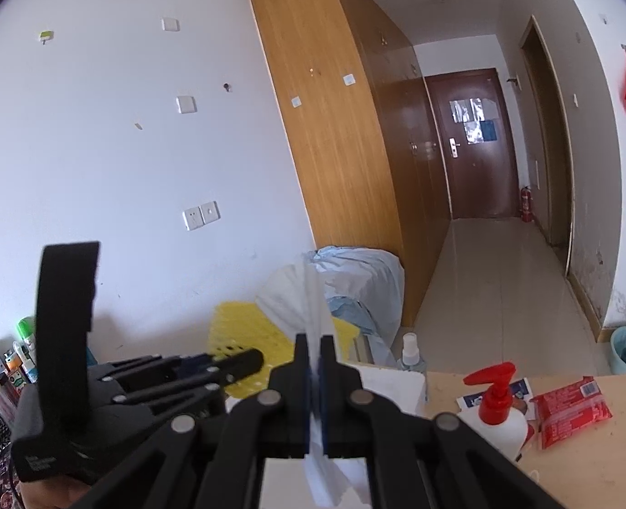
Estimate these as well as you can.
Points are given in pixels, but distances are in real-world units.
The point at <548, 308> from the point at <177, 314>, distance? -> 2.16 m
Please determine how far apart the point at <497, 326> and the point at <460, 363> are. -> 0.41 m
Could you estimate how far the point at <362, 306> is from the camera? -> 1.25 m
